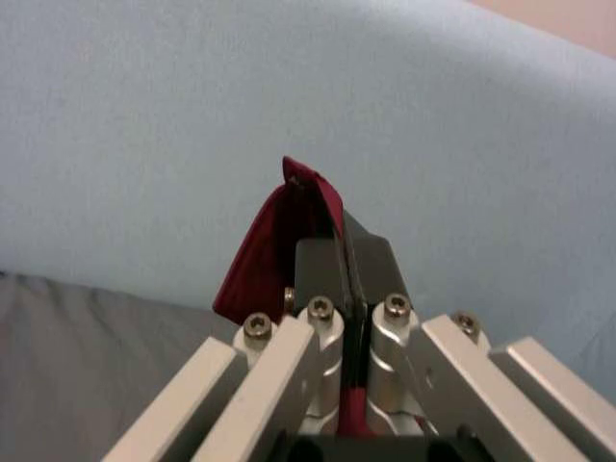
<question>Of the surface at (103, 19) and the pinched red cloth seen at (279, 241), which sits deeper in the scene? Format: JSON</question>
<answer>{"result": "surface at (103, 19)"}</answer>
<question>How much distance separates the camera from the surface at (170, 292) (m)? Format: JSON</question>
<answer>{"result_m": 0.47}</answer>
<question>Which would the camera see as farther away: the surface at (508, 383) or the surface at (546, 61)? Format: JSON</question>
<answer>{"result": "surface at (546, 61)"}</answer>
